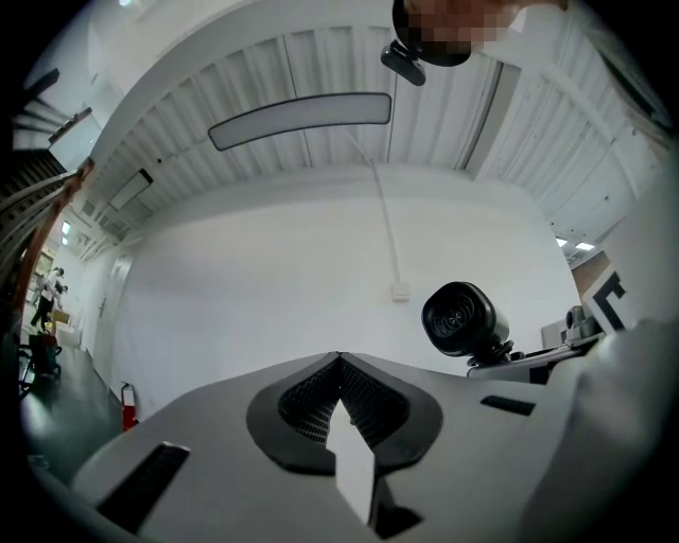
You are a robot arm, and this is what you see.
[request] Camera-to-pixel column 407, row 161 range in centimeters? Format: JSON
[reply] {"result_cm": 124.8}
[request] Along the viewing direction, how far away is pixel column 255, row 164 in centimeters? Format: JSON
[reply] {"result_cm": 125.4}
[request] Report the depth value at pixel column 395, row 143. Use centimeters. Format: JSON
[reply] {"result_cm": 110.4}
